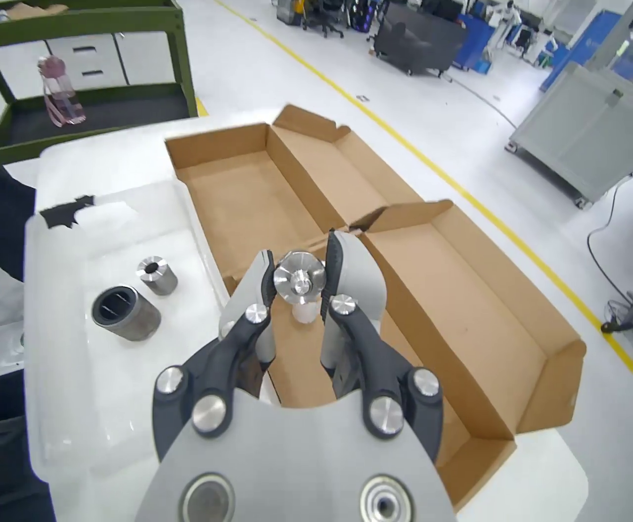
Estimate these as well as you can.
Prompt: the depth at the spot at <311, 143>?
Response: Estimated at 0.549 metres.

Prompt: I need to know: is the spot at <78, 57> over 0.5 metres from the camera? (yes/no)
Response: yes

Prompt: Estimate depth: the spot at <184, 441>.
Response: 0.052 metres.

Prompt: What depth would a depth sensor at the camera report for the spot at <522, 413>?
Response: The spot at <522, 413> sits about 0.268 metres away.

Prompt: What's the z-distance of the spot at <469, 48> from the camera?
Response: 3.225 metres.

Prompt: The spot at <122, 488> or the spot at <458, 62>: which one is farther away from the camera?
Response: The more distant is the spot at <458, 62>.

